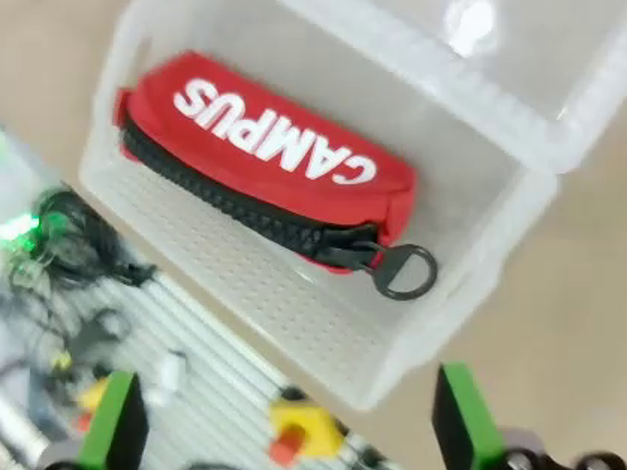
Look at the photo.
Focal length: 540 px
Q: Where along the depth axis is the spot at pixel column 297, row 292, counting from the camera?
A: Estimated at 0.425 m.
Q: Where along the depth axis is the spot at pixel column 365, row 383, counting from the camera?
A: Estimated at 0.384 m.
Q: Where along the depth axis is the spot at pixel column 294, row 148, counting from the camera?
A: Estimated at 0.360 m.
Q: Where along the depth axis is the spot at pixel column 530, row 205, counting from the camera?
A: Estimated at 0.278 m.
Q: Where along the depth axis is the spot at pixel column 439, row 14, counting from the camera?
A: Estimated at 0.325 m.
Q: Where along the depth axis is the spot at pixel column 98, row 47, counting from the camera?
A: Estimated at 0.453 m.
